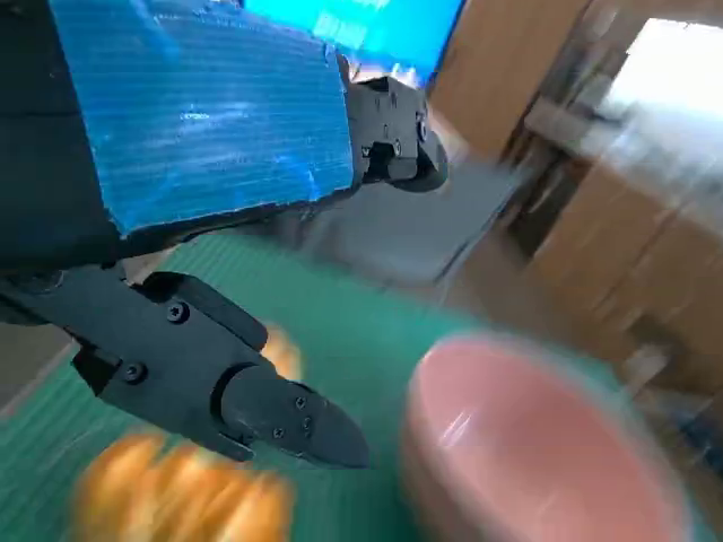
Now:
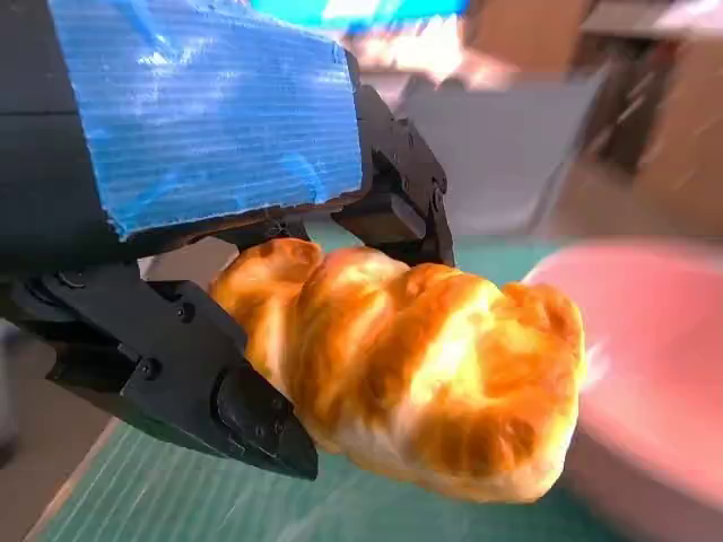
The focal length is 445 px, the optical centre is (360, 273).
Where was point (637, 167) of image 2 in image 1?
[533, 256]
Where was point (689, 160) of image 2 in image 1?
[570, 263]
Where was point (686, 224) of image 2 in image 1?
[554, 314]
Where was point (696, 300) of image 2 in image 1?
[542, 400]
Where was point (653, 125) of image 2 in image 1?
[552, 224]
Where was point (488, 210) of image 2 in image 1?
[404, 262]
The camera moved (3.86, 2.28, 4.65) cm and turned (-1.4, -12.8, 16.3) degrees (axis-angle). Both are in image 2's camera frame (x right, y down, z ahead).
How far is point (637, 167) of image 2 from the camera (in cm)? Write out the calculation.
Same point in image 1: (533, 256)
Lens distortion: small
Without the rotation = (533, 256) rotated by (1.4, 12.8, -16.3) degrees = (644, 173)
Shift in x = 644 − 637 = 7 px, too small to triangulate
Depth by eye ≈ 223.5 cm
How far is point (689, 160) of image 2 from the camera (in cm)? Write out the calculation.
Same point in image 1: (570, 263)
Lens distortion: small
Without the rotation = (570, 263) rotated by (1.4, 12.8, -16.3) degrees = (692, 167)
Shift in y = 167 − 160 = 7 px, too small to triangulate
Depth by eye ≈ 192.6 cm
